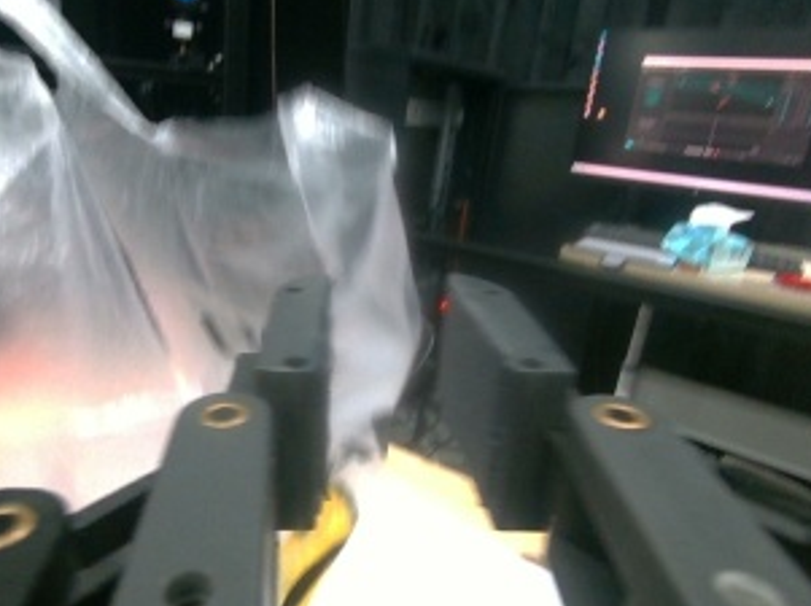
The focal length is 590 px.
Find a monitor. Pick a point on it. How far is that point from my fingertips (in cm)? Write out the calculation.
Where the fingertips would meet: pixel (387, 351), depth ≈ 11.2 cm
Monitor: pixel (761, 114), depth ≈ 127.6 cm
Forward = object depth − fingertip depth = 127.6 − 11.2 = 116.4 cm
Right of the fingertips ≈ 91.7 cm
Down from the fingertips ≈ -43.5 cm
Total distance = √(forward² + right² + down²) = √(116.4² + 91.7² + (-43.5)²) = 154.4 cm
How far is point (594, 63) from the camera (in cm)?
146.1
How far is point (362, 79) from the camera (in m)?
1.605
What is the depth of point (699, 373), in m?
1.477
